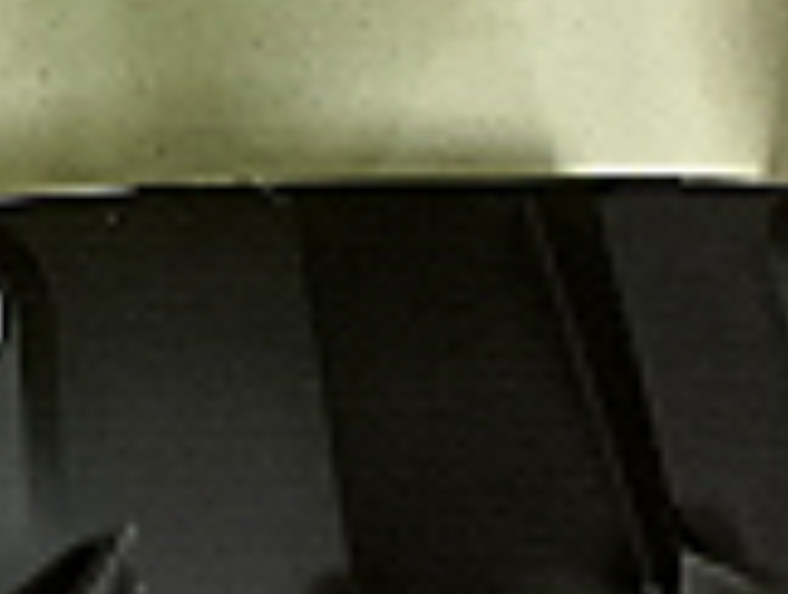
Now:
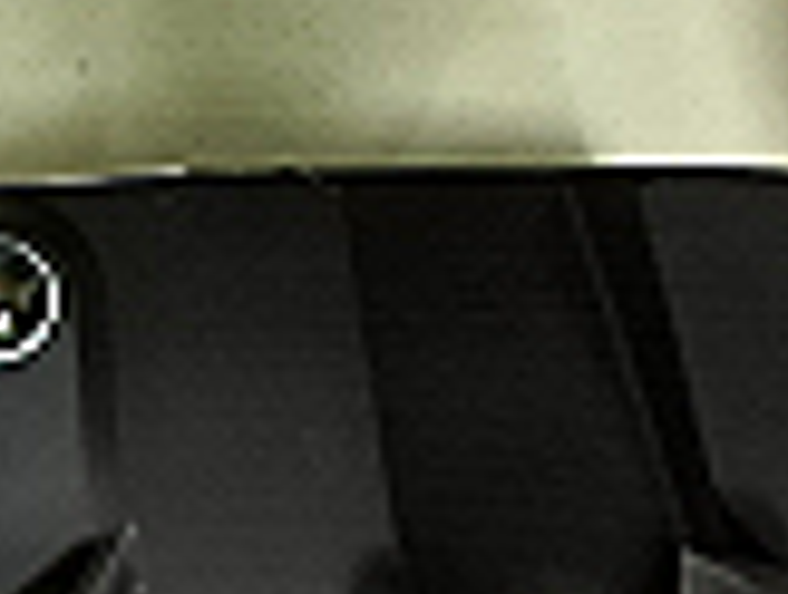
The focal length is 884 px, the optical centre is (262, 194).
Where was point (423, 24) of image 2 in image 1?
[389, 33]
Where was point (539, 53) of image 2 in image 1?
[507, 62]
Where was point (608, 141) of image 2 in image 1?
[577, 151]
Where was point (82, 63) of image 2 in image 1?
[43, 73]
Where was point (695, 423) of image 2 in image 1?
[654, 437]
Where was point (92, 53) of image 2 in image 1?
[53, 63]
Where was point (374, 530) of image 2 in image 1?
[326, 550]
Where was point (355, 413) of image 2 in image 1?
[307, 432]
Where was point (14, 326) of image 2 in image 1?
out of view
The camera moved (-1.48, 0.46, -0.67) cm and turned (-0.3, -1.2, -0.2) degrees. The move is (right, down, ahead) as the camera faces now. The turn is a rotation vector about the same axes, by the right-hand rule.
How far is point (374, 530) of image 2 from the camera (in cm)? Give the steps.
In image 1: (326, 550)
Lens distortion: small
Corrected for the turn = (326, 550) rotated by (0.3, 1.2, 0.2) degrees = (343, 545)
Shift in x = 343 - 374 = -31 px
Pixels from centre = 343 - 262 = 81 px
Depth = (focal length × move right - pixels from centre × move ahead) / shift = (884 × (-1.48) - 81 × (-0.67)) / (-31) = (-1308.32 - (-54.27)) / (-31) = -1254.05 / (-31) = 40.5 cm
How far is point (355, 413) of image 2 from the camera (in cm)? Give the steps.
In image 1: (307, 432)
Lens distortion: small
Corrected for the turn = (307, 432) rotated by (0.3, 1.2, 0.2) degrees = (325, 428)
Shift in x = 325 - 355 = -30 px
Pixels from centre = 325 - 262 = 63 px
Depth = (focal length × move right - pixels from centre × move ahead) / shift = (884 × (-1.48) - 63 × (-0.67)) / (-30) = (-1308.32 - (-42.21)) / (-30) = -1266.11 / (-30) = 42.2 cm
